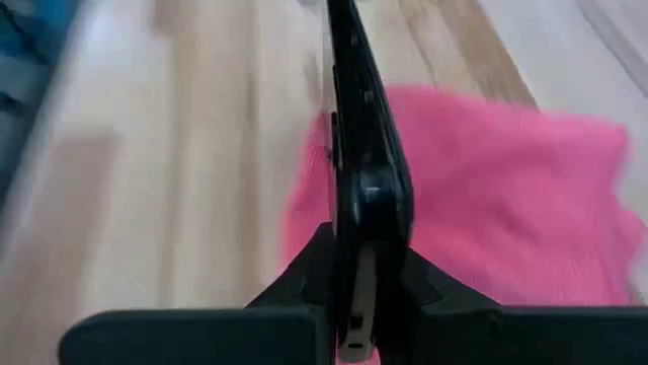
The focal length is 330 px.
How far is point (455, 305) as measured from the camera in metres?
0.057

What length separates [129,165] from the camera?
0.190 m

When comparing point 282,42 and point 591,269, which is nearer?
point 591,269

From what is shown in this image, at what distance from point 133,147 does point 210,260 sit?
90 millimetres

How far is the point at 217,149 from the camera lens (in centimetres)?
19.5

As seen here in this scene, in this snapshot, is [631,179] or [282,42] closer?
[631,179]

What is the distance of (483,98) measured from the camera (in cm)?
20.9

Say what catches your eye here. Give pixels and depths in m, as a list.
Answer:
- thin black slab-shaped phone (356, 172): 0.059 m

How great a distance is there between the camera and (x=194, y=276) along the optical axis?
6.29 inches

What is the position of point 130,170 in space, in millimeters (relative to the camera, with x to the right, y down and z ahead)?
(-111, -8, 189)

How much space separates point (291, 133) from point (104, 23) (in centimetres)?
18.6

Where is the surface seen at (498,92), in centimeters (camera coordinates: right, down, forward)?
(11.5, -5.9, 21.1)

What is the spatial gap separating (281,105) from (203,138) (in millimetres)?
53

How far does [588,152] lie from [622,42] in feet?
0.410

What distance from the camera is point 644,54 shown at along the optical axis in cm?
22.3

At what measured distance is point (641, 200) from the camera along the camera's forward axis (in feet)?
0.566

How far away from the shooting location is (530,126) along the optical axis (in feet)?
0.593

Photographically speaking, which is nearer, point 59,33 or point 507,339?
point 507,339
